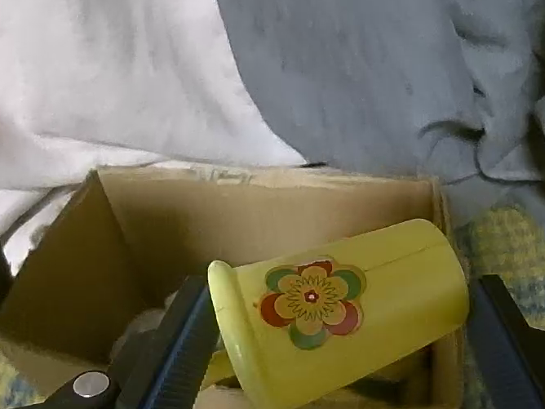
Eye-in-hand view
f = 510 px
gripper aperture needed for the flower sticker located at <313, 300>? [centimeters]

About 2.1cm, judging by the image.

